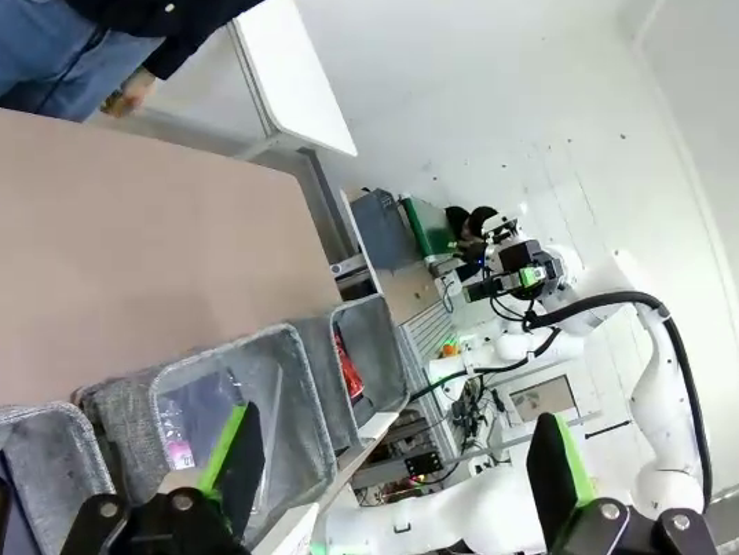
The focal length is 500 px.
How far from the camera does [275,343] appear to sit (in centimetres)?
62.3

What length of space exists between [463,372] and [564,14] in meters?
2.37

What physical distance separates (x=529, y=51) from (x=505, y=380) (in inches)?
87.26

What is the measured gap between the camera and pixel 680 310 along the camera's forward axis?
2.99 m

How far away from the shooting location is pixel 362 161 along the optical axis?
3.58m

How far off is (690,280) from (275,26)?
3.03 metres

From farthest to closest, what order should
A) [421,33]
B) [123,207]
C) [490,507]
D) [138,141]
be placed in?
[421,33] > [490,507] > [138,141] > [123,207]

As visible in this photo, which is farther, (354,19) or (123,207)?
(354,19)

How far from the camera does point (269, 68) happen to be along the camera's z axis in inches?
47.30

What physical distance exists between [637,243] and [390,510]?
2.87m

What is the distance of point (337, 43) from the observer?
232.5 centimetres

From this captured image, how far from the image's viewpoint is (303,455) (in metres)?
0.64

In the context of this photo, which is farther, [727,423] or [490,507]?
[727,423]

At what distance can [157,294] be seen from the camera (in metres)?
0.56

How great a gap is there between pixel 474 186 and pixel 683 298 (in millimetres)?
1669

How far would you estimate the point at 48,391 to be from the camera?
1.238ft

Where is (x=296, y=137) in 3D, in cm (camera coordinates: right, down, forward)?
(-18.7, -36.3, 124.7)

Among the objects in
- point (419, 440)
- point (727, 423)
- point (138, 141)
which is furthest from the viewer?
point (727, 423)

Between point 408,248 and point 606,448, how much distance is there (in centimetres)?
243.6

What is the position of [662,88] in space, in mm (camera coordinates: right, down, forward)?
(1959, -1284, 2789)

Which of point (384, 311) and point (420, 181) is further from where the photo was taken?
point (420, 181)

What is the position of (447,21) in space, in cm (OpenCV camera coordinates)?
(42.1, -137.8, 242.7)

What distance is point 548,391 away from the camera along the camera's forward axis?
266.7 centimetres
